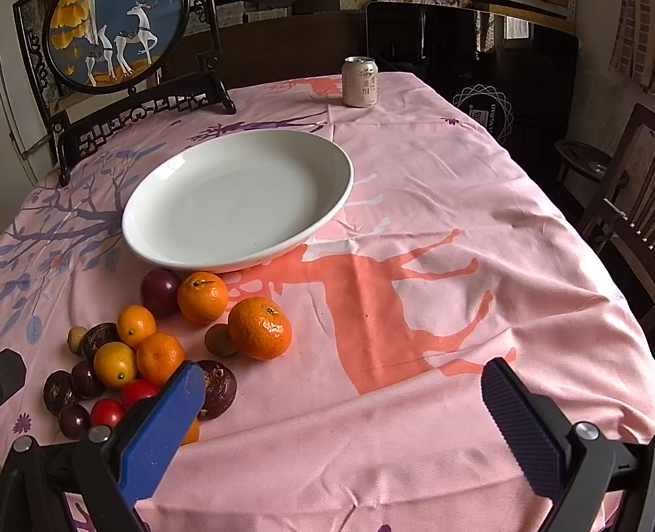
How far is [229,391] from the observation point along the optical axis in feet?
0.647

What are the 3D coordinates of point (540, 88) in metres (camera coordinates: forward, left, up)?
(1.054, -0.900, 0.766)

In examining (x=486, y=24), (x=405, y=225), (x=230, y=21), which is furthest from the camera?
(x=230, y=21)

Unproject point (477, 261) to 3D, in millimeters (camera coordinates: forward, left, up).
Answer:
(265, -128, 4)

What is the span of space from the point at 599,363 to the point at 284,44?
132.9 cm

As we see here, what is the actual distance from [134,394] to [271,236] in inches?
7.26

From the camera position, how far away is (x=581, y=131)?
110.8 cm

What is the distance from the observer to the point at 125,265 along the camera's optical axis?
30.2 cm

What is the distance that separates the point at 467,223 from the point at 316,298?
0.549 ft

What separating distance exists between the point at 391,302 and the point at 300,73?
1.191 m

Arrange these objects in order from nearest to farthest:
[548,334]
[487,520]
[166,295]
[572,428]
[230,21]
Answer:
[572,428]
[487,520]
[548,334]
[166,295]
[230,21]

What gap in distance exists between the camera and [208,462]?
0.555 feet

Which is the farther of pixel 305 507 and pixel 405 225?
pixel 405 225

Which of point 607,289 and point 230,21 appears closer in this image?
point 607,289

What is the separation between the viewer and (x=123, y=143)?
55.0 cm

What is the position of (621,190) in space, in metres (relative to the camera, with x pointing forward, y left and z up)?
(0.909, -1.167, 0.306)

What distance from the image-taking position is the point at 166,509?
0.461ft

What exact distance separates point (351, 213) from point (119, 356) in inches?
9.76

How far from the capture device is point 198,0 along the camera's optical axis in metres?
0.461

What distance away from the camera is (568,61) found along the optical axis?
0.945 meters

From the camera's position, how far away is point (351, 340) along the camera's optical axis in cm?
23.2

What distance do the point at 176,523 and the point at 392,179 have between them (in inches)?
14.82

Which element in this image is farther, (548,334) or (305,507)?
(548,334)
